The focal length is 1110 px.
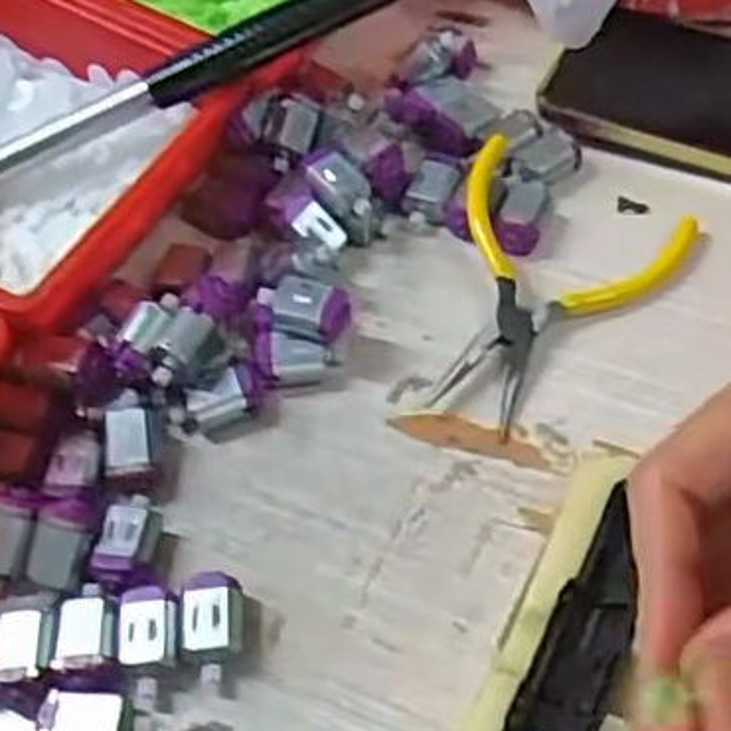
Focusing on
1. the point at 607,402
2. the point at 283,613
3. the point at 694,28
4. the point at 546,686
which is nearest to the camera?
the point at 546,686

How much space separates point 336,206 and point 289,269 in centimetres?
3.8

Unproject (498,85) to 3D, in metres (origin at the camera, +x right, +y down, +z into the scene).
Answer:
(0.061, -0.128, 0.513)

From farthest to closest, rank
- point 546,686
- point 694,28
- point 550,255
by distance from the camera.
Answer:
point 694,28 → point 550,255 → point 546,686

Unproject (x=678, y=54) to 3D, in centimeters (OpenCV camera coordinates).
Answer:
(14.6, -14.5, 52.2)

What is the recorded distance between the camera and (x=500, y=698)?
0.996ft

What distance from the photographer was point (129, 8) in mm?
460

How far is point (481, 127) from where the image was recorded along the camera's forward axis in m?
0.470

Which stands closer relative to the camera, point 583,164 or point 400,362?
point 400,362

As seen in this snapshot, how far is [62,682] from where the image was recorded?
33.4cm

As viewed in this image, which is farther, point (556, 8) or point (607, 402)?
point (556, 8)

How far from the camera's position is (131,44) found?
460mm

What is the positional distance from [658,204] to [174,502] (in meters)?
0.223

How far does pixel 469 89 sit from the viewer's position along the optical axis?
49.7 centimetres

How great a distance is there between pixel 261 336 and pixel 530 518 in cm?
11.9

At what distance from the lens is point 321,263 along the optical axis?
1.377 feet

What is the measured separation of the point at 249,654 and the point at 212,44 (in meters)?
0.236

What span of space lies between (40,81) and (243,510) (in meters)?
0.222

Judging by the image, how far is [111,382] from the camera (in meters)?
0.393

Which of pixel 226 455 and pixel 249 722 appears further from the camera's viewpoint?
pixel 226 455

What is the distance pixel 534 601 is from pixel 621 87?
0.301 meters

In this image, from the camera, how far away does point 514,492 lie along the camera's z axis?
1.229 feet

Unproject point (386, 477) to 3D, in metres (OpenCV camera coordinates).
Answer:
(0.007, 0.039, 0.383)
